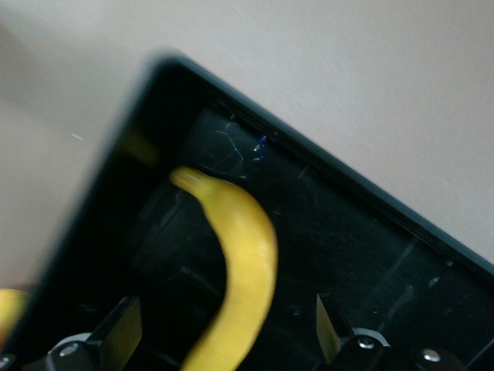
Ignoring sideways offset, the banana at (242, 227) is ahead of the fingertips along the approach axis by 4.9 centimeters.
The horizontal and vertical correction to target the banana at (242, 227) is 0.6 centimeters right and 3.1 centimeters up.
